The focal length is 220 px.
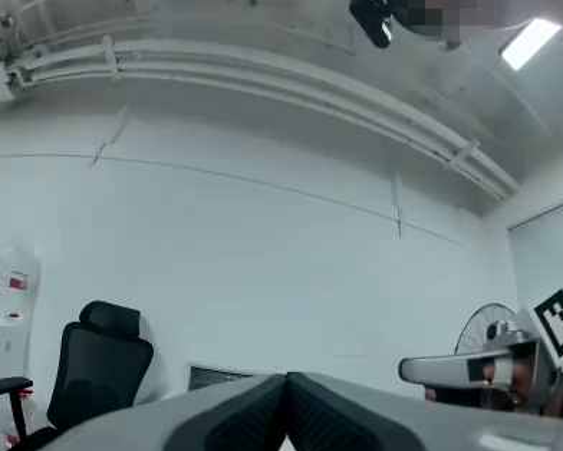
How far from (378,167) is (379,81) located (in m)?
0.888

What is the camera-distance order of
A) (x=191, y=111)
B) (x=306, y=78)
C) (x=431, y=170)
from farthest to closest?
1. (x=431, y=170)
2. (x=191, y=111)
3. (x=306, y=78)

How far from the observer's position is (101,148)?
1550 millimetres

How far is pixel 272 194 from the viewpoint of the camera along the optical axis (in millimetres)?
1679

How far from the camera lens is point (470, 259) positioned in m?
1.975

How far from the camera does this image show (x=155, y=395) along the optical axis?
0.874 meters

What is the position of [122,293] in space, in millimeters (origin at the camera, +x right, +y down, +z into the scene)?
(-974, 374, 1107)

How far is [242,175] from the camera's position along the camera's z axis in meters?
1.698

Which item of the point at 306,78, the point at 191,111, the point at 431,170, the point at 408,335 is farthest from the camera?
the point at 431,170

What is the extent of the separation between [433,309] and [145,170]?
8.602ft

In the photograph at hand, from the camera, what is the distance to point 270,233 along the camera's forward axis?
1.522 metres

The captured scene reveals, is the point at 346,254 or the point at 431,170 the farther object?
the point at 431,170

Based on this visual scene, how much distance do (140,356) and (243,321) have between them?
2.037 feet

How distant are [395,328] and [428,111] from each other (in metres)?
2.344

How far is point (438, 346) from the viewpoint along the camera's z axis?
55.13 inches

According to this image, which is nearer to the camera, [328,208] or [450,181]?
[328,208]

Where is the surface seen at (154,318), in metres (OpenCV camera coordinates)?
(-0.755, 0.514, 1.086)

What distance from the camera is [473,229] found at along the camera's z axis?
87.67 inches

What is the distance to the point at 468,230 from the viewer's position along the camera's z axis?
2.183 meters

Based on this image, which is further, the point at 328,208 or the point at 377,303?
the point at 328,208

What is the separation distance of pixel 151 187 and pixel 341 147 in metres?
1.741

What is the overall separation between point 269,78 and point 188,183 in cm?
100.0

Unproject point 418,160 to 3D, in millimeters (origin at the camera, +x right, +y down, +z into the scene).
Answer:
(1684, -876, 2468)
